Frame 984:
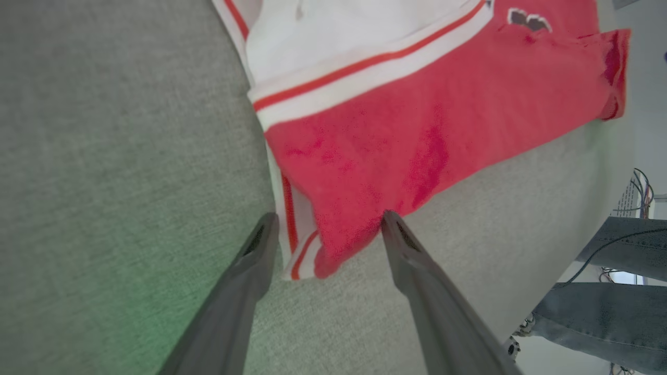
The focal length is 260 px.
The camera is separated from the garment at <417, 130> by sixteen centimetres.
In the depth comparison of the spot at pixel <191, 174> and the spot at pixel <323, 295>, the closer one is the spot at pixel <191, 174>.
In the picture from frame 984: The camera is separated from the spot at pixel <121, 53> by eleven centimetres.
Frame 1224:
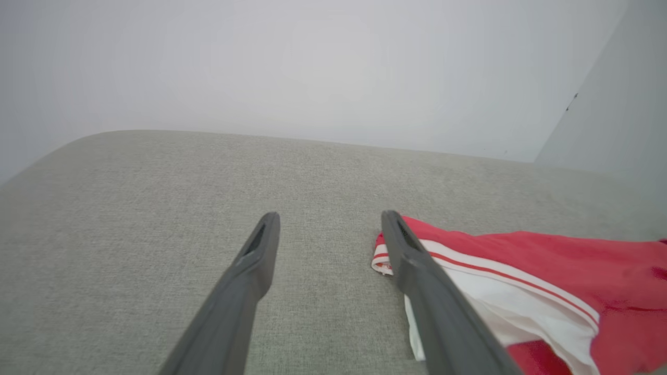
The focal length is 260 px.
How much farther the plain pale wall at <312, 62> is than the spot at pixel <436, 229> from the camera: twenty-seven centimetres.
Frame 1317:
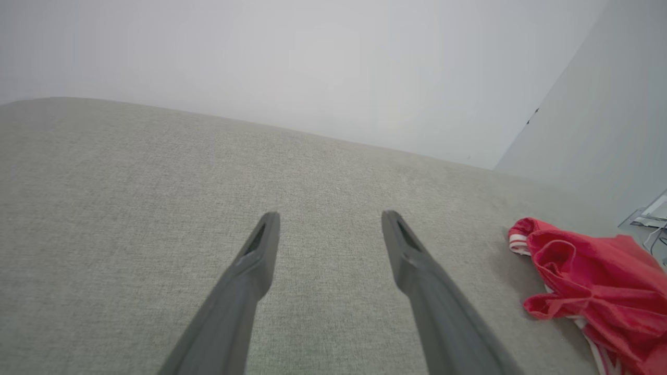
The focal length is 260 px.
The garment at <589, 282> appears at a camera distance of twenty-one centimetres.
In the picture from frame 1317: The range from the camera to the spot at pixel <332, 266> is twenty-one centimetres.
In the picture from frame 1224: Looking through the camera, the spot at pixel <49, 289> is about eighteen centimetres away.
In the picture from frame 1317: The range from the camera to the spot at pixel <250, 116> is fifty-six centimetres.
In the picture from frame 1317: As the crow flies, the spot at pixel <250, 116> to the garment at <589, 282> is fifty-seven centimetres.
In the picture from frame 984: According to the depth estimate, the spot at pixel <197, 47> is thirteen centimetres from the camera.
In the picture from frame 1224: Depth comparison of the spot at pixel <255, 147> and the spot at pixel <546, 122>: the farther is the spot at pixel <546, 122>.
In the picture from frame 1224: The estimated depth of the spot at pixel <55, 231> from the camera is twenty-two centimetres.
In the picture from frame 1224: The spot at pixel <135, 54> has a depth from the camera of forty-seven centimetres.
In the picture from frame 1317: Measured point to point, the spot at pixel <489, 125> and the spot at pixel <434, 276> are seventy-four centimetres apart.
